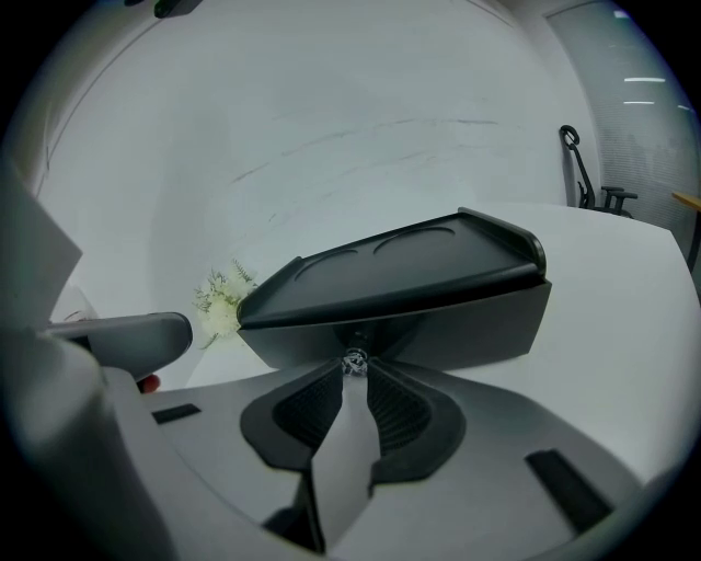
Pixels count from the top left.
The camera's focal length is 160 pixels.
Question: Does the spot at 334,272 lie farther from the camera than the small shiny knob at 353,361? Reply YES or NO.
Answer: YES

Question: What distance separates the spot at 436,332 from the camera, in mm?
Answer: 89 mm

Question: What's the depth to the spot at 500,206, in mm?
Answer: 356 mm

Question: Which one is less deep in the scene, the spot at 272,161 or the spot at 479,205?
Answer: the spot at 272,161

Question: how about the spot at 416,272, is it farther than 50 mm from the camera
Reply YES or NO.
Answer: YES

